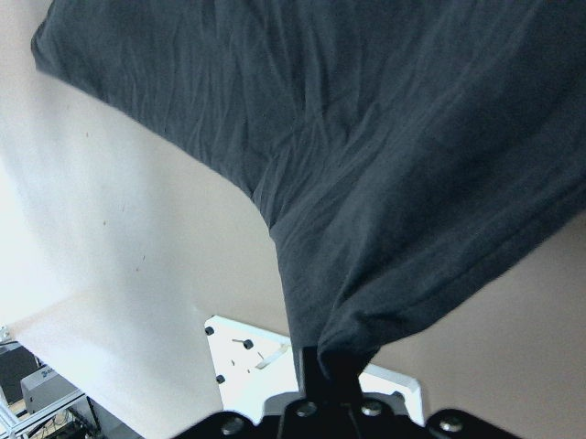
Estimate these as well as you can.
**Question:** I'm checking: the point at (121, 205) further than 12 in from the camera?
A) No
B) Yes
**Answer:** B) Yes

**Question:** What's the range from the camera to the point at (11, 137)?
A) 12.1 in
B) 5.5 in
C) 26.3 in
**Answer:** C) 26.3 in

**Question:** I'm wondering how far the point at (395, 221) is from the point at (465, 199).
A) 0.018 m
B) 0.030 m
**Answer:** B) 0.030 m

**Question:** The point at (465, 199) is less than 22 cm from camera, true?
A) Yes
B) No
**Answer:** A) Yes

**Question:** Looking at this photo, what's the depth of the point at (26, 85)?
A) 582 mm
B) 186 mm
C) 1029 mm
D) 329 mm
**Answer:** A) 582 mm

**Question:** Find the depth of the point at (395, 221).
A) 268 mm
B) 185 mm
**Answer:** B) 185 mm

